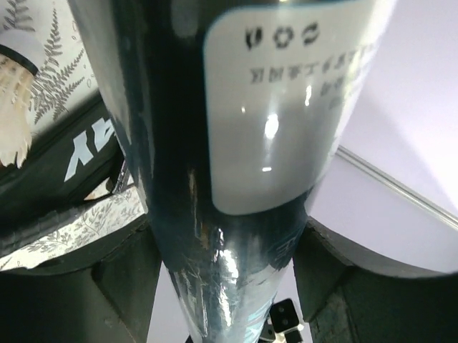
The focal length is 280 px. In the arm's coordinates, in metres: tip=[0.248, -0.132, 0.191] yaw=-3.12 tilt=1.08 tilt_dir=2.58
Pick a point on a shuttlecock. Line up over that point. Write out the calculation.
Shuttlecock: at (19, 81)
Spot straight below the gripper: (5, 65)
Gap right in the image ≈ -0.003 m
Gap up in the image ≈ -0.010 m
Image right, in the arm's axes = (cos(yaw), sin(yaw)) = (cos(-3.12), sin(-3.12)) = (-1.000, -0.022)
Image up, in the arm's axes = (-sin(yaw), cos(yaw)) = (0.022, -1.000)
Move = gap right · image right + gap up · image up = -0.003 · (-1.000, -0.022) + (-0.010) · (0.022, -1.000) = (0.003, 0.010) m
New position = tip + move = (0.248, -0.132) + (0.003, 0.010) = (0.251, -0.122) m
Length of the move = √(0.003² + 0.010²) = 0.010 m
Lined up already (within 0.02 m)? 0.010 < 0.02, so yes
